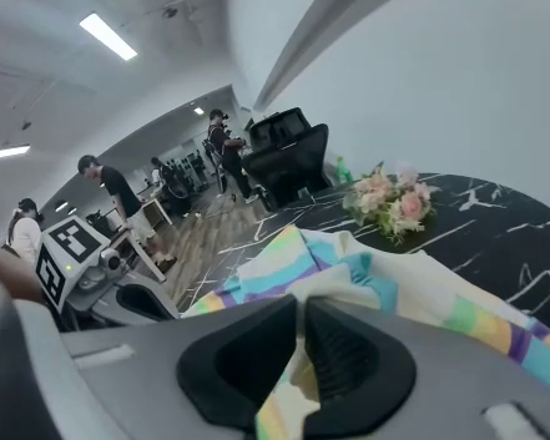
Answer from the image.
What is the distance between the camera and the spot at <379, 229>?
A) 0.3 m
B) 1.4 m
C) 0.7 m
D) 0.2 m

A

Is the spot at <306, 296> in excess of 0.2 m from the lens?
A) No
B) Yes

A

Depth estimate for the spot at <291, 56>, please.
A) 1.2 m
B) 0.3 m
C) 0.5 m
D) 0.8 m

A

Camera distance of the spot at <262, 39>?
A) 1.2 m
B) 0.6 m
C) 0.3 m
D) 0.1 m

A

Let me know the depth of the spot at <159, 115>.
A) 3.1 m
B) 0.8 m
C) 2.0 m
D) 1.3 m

A

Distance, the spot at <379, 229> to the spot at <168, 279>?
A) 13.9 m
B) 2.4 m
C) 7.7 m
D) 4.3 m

B

